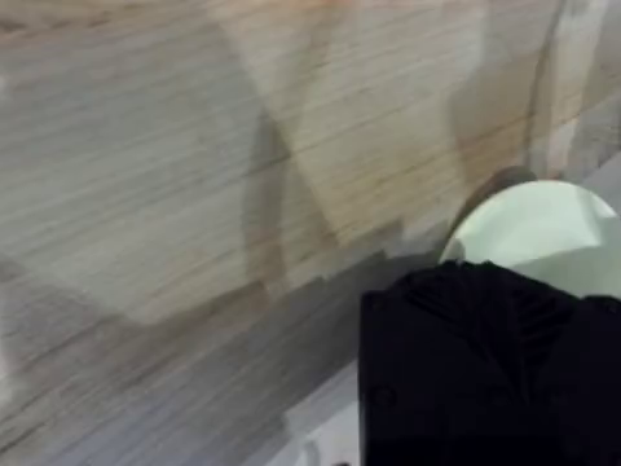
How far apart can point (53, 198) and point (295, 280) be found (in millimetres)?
74

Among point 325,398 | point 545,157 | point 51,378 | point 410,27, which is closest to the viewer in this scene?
point 51,378

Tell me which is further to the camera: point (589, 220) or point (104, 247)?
point (589, 220)

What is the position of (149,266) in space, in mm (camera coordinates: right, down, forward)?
(-41, 8, 124)

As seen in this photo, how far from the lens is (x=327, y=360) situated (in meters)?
0.176

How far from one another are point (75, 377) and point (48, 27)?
0.079 m

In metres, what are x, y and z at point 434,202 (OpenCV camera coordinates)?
(0.051, -0.013, 0.192)

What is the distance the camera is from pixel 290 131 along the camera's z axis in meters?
0.140

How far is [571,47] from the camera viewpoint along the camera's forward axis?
0.761 ft

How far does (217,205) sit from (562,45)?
0.197m

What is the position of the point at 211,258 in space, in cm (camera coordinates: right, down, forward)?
(-2.7, 0.7, 13.4)

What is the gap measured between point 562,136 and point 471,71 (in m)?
0.098

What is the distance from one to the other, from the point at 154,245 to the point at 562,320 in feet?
0.416

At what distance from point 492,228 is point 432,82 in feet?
0.224

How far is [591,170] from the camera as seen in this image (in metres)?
0.287

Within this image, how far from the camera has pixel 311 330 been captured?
0.545 feet

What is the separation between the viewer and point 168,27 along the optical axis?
113 millimetres

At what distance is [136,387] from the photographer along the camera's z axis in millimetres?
130

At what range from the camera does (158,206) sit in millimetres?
121

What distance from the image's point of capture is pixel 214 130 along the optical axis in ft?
0.412

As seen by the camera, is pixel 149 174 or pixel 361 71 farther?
pixel 361 71

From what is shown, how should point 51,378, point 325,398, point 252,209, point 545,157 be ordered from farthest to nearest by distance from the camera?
1. point 545,157
2. point 325,398
3. point 252,209
4. point 51,378

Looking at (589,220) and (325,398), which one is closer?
(325,398)
